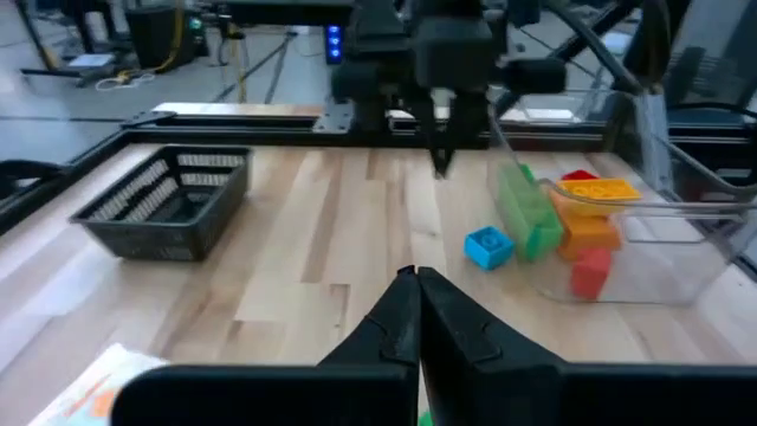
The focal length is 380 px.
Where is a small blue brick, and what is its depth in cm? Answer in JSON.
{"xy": [487, 249], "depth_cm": 34.8}
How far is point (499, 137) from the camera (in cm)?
40.3
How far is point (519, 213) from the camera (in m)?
0.353
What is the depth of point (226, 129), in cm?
57.8
